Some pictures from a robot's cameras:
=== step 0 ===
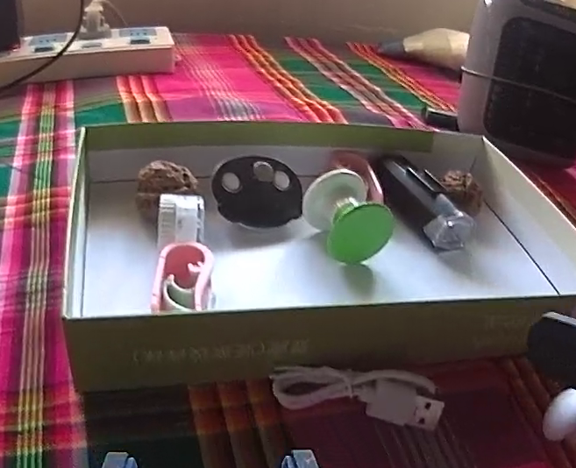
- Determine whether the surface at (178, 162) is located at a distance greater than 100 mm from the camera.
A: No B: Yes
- B: Yes
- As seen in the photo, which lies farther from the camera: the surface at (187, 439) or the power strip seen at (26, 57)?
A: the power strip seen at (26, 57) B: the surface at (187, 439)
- A: the power strip seen at (26, 57)
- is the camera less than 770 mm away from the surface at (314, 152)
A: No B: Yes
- B: Yes
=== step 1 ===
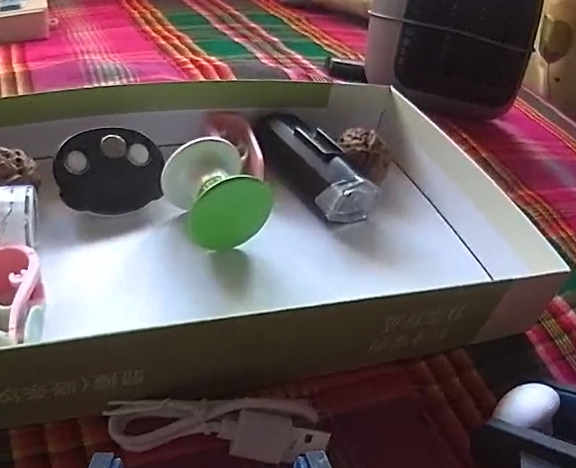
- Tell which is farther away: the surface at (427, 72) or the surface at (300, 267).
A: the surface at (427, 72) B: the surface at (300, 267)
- A: the surface at (427, 72)
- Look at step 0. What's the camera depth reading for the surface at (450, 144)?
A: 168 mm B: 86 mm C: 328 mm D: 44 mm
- C: 328 mm
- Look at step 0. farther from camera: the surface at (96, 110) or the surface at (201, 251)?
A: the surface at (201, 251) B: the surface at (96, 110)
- B: the surface at (96, 110)
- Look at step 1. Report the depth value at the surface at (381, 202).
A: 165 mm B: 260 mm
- B: 260 mm
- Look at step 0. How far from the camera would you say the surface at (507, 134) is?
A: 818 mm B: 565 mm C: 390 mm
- C: 390 mm
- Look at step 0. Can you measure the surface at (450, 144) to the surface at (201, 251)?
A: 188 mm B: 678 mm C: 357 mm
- A: 188 mm
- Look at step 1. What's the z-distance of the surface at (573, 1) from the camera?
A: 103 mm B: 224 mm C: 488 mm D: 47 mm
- C: 488 mm
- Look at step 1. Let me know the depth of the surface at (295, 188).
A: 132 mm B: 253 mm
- B: 253 mm
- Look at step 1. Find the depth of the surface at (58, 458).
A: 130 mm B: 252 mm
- A: 130 mm
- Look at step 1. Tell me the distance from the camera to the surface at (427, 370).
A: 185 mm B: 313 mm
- A: 185 mm
